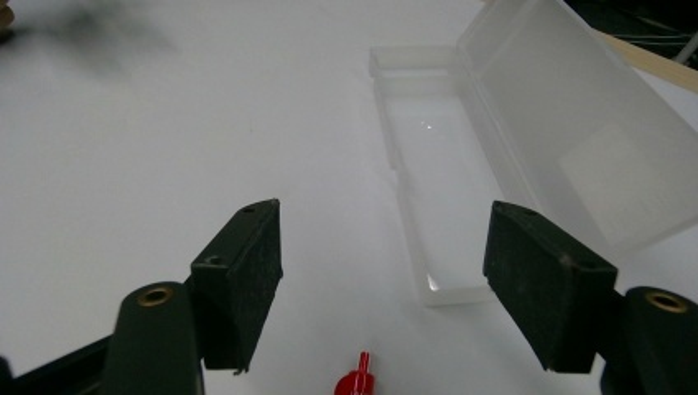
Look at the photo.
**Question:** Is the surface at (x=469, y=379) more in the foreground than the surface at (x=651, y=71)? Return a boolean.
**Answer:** True

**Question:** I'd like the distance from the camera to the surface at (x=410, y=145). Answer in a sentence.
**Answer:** In this image, the depth of the surface at (x=410, y=145) is roughly 25.2 centimetres.

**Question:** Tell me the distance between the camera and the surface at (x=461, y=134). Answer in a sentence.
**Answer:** The photo places the surface at (x=461, y=134) at a depth of 26.0 centimetres.

